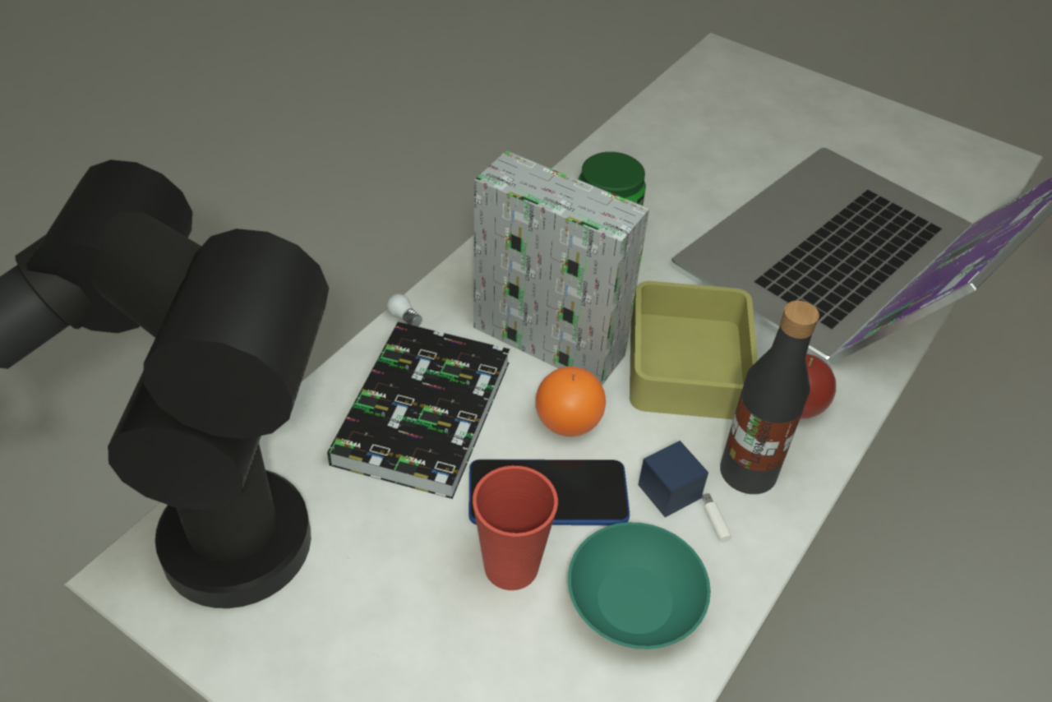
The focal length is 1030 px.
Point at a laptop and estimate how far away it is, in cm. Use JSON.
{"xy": [855, 251], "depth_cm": 129.2}
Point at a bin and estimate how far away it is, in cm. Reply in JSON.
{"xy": [690, 348], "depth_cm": 117.6}
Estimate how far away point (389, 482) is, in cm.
103.5
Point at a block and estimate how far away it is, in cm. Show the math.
Position in the image: (672, 478)
Endpoints: (652, 454), (693, 502)
Apparent size = sqrt((693 - 652)**2 + (502 - 454)**2) = 63 px
True size ~ 6.4 cm
Distance = focal length * true size / apparent size = 1030 * 6.4 / 63 = 104.6 cm
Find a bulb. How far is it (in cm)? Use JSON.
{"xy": [403, 309], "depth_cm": 117.3}
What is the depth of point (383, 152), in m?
2.635
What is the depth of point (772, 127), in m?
1.492
